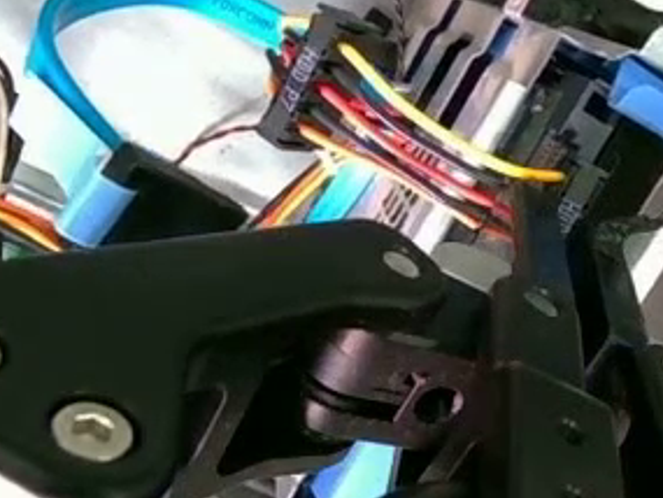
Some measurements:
The depth at the surface at 147,340 is 8.3 cm.
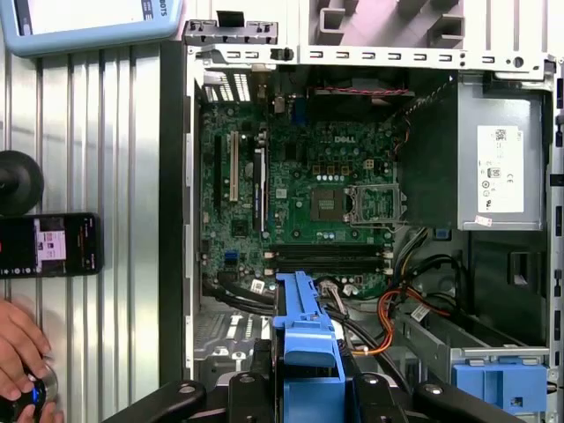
The depth at the surface at 145,61 is 45.2 cm.
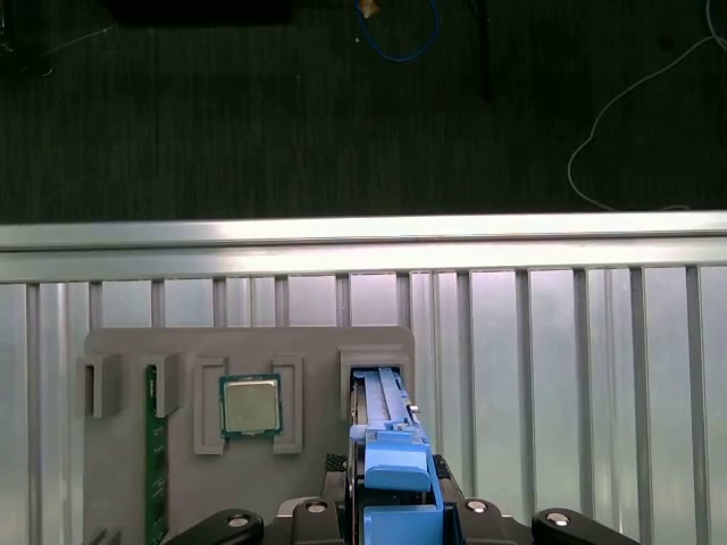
The depth at the surface at 402,261 is 29.6 cm.
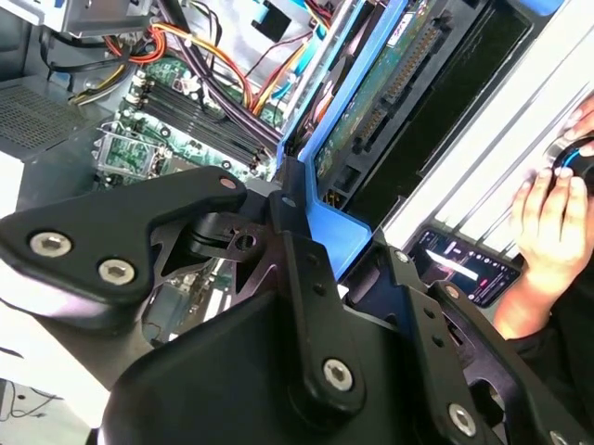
The depth at the surface at 41,337 is 6.4 cm.
